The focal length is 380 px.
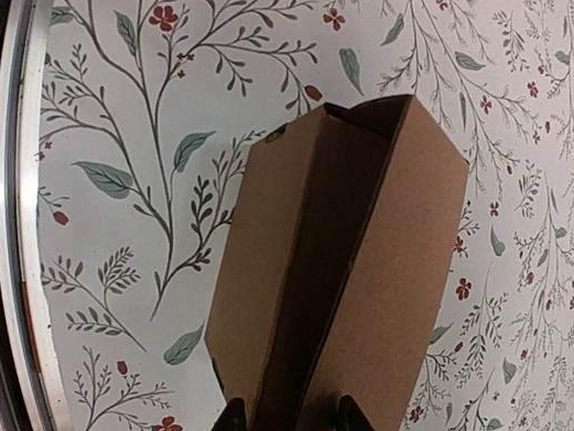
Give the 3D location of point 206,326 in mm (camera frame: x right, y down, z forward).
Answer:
(-44, 61, 196)

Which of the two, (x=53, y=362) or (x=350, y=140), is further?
(x=53, y=362)

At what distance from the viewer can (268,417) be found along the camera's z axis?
10.2 centimetres

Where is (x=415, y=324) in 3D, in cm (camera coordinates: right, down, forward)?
(4.1, 3.5, 11.2)

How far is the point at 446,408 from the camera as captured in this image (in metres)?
0.265

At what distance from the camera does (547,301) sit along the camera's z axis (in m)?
0.305

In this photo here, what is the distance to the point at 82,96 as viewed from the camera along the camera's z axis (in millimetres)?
169

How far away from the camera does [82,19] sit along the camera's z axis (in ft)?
0.541

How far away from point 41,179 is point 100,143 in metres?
0.037

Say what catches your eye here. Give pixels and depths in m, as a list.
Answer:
- rail (6, 179): 0.171 m
- paper box (372, 255): 0.093 m

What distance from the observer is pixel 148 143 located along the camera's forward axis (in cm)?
18.3

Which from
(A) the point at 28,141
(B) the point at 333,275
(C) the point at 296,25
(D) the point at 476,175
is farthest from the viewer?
(D) the point at 476,175

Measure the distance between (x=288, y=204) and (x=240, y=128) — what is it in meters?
0.096

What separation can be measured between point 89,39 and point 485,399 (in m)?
0.405

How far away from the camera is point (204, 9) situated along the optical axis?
18.7 centimetres

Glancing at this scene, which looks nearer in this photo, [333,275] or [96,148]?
[333,275]

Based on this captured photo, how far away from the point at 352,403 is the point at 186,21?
0.197m

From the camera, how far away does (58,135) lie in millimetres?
167
